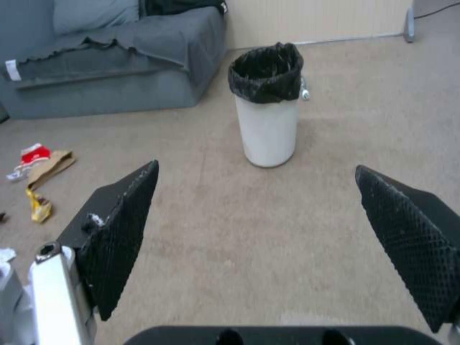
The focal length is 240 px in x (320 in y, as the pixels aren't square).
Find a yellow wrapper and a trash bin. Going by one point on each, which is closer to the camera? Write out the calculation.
Yellow wrapper: at (39, 206), depth ~ 88.6 cm
Trash bin: at (266, 124), depth ~ 75.7 cm
Compare the depths: 75.7 < 88.6
Closer: trash bin
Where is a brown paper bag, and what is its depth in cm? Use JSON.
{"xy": [50, 166], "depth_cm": 104.0}
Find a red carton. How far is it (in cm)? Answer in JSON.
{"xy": [34, 153], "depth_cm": 116.3}
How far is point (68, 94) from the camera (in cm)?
140.7
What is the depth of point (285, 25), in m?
1.613
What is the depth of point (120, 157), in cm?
106.5
